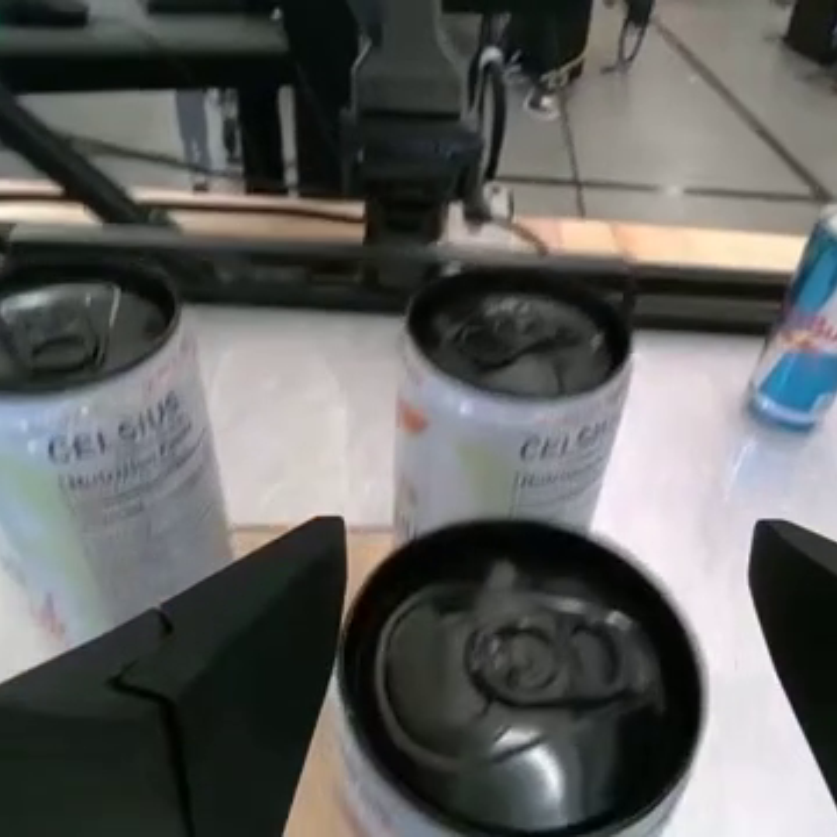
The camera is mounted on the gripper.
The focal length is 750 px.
- If the wrist camera were aimed at the black-topped can at 52,349, which way should it pan to aim at the dark-topped can at 517,338, left or right?
- right
- Sweeping the gripper from the image's left edge toward its right edge, which object does it meet first, the black-topped can at 52,349 or the dark-topped can at 517,338?
- the black-topped can
